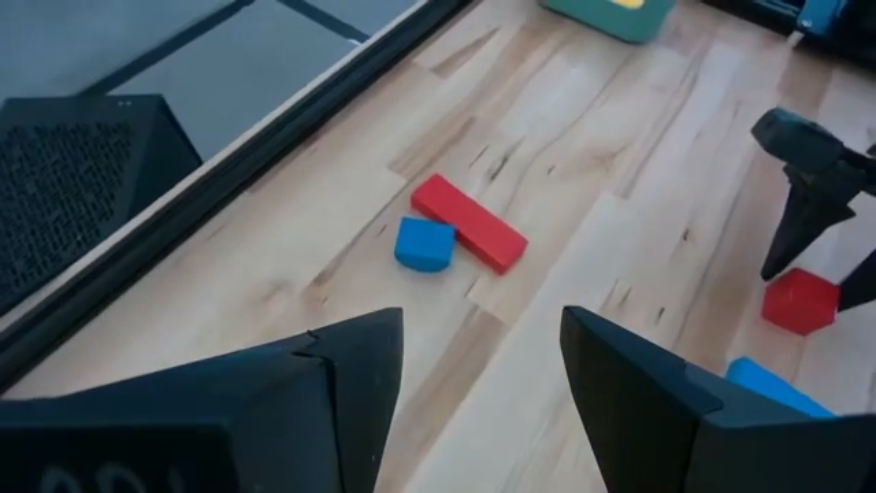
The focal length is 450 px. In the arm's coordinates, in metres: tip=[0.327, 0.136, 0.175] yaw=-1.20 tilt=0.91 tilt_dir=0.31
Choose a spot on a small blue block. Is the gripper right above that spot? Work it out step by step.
Small blue block: at (424, 240)
Spot straight below the gripper: (437, 444)
Error right in the image ≈ -0.011 m
Error up in the image ≈ 0.128 m
Image right, in the arm's axes = (cos(yaw), sin(yaw)) = (cos(-1.20), sin(-1.20)) = (0.362, -0.932)
Image up, in the arm's axes = (-sin(yaw), cos(yaw)) = (0.932, 0.362)
Move = error right × image right + error up × image up = -0.011 × (0.362, -0.932) + 0.128 × (0.932, 0.362) = (0.115, 0.057) m
Goal = tip + move = (0.327, 0.136) + (0.115, 0.057) = (0.442, 0.193) m
Distance to move = √(0.115² + 0.057²) = 0.128 m
Lined up (within 0.02 m)? 0.128 ≥ 0.02, so no
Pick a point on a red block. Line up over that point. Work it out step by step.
Red block: at (487, 237)
Spot straight below the gripper: (437, 444)
Error right in the image ≈ 0.034 m
Error up in the image ≈ 0.137 m
Image right, in the arm's axes = (cos(yaw), sin(yaw)) = (cos(-1.20), sin(-1.20)) = (0.362, -0.932)
Image up, in the arm's axes = (-sin(yaw), cos(yaw)) = (0.932, 0.362)
Move = error right × image right + error up × image up = 0.034 × (0.362, -0.932) + 0.137 × (0.932, 0.362) = (0.140, 0.018) m
Goal = tip + move = (0.327, 0.136) + (0.140, 0.018) = (0.467, 0.154) m
Distance to move = √(0.140² + 0.018²) = 0.141 m
Lined up already (within 0.02 m)? 0.141 ≥ 0.02, so no
